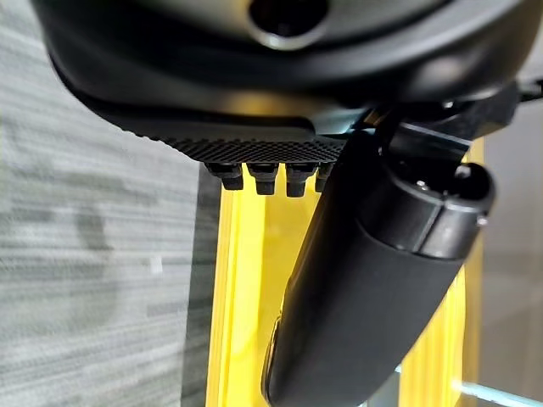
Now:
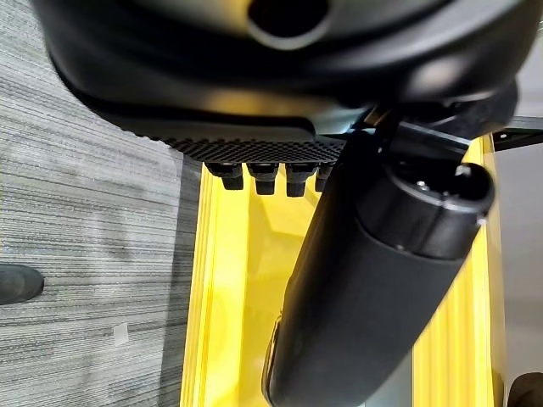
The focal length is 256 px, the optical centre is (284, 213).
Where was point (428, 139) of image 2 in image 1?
on the gripper
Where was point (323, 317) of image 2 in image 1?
on the gripper
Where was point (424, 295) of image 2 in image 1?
on the gripper
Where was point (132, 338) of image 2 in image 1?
[165, 270]
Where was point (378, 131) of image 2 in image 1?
on the gripper
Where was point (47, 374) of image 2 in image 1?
[96, 292]
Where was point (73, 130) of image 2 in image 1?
hidden
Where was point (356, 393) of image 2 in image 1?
on the gripper
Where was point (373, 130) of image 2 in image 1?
on the gripper
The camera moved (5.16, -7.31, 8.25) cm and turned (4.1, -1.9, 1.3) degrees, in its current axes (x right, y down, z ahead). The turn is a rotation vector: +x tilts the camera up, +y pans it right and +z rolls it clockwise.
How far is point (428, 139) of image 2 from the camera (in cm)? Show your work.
In image 1: it moves with the camera, so can't triangulate
Depth ≈ 5.7 cm
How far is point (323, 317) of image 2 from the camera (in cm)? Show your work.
In image 1: it moves with the camera, so can't triangulate
Depth ≈ 7.1 cm
